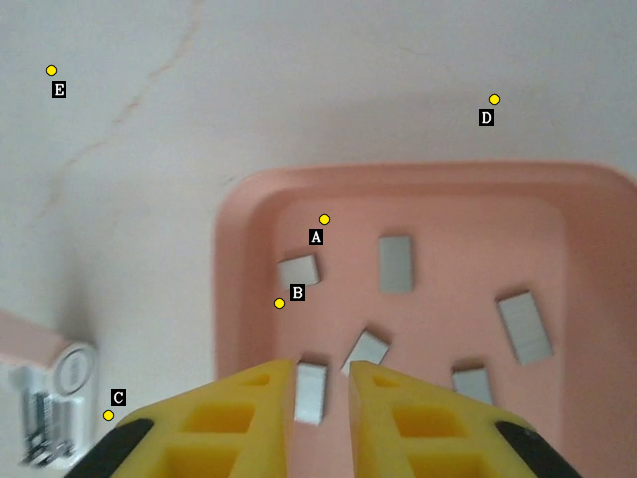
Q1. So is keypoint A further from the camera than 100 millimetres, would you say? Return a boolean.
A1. true

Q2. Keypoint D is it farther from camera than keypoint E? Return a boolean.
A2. false

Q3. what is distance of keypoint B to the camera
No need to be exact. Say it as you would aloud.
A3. one hundred seventy-one millimetres

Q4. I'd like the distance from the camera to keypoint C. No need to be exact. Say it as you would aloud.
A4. one hundred ninety-four millimetres

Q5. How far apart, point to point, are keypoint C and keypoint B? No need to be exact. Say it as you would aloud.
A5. one hundred nine millimetres

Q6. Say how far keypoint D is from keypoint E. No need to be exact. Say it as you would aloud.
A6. two hundred six millimetres

